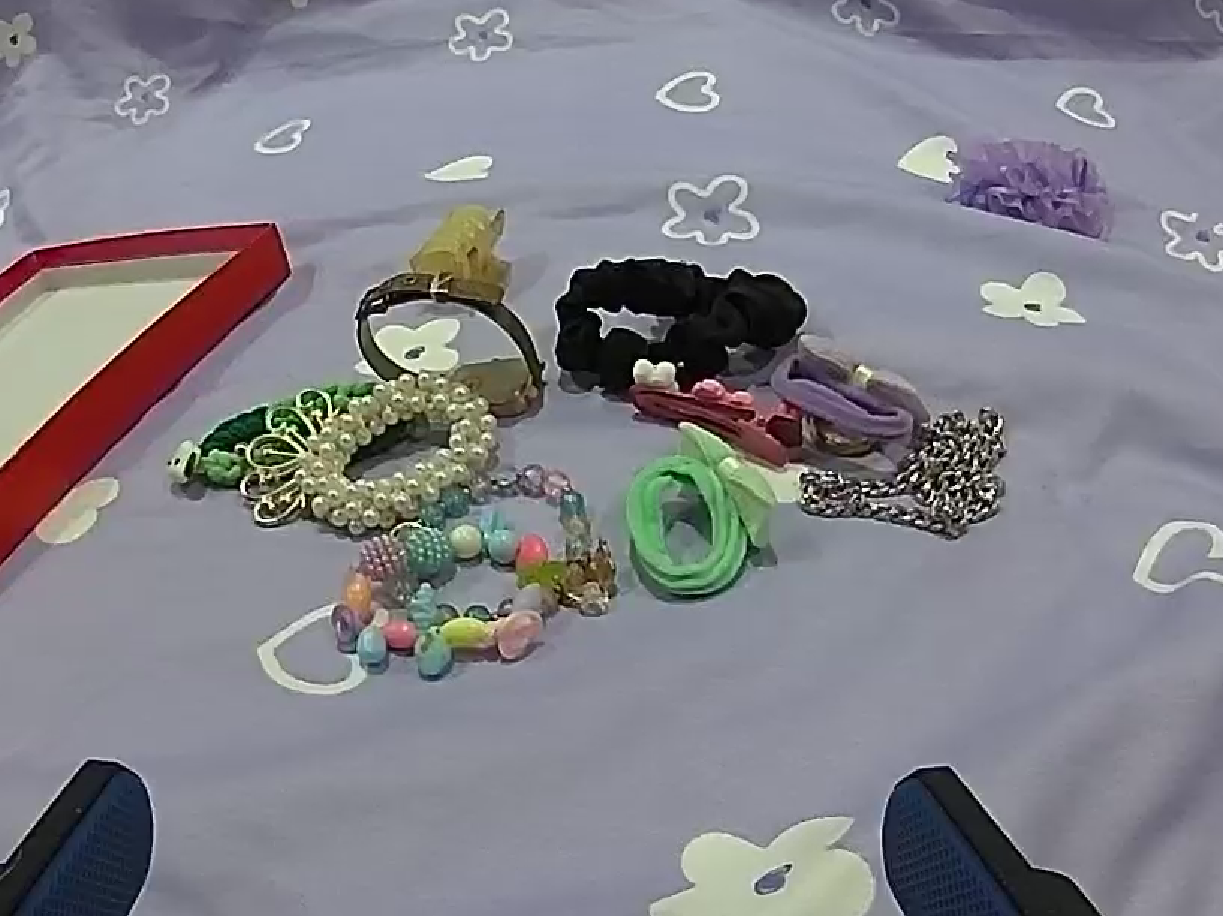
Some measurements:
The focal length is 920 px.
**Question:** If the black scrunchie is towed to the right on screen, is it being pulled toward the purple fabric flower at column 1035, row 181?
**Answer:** yes

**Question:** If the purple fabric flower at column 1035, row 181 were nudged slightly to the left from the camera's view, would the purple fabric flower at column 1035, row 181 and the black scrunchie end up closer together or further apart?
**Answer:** closer together

